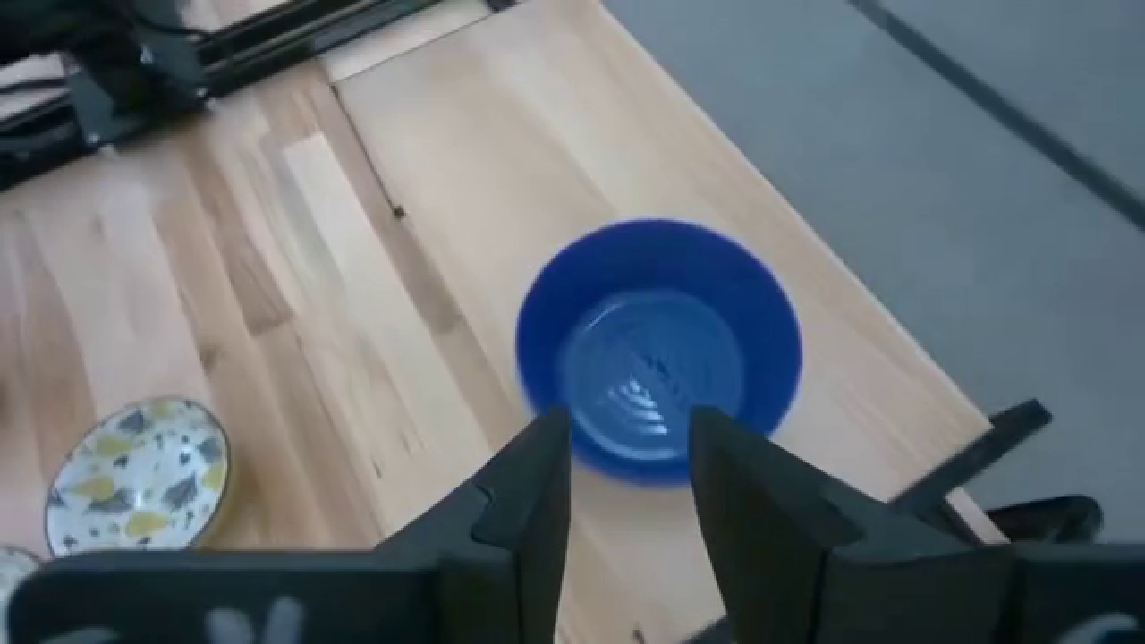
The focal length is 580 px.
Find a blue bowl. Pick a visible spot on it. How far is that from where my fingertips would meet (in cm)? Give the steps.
Where the fingertips would meet: pixel (630, 425), depth ≈ 10.9 cm
Blue bowl: pixel (657, 328), depth ≈ 29.4 cm
Forward = object depth - fingertip depth = 29.4 - 10.9 = 18.5 cm
Right of the fingertips ≈ 3.1 cm
Down from the fingertips ≈ -1.8 cm
Straight-line distance = √(forward² + right² + down²) = √(18.5² + 3.1² + (-1.8)²) = 18.8 cm
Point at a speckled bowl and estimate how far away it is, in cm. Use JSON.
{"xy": [136, 494], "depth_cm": 42.3}
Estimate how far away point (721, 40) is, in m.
1.923
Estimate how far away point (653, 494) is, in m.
0.276
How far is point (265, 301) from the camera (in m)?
0.508
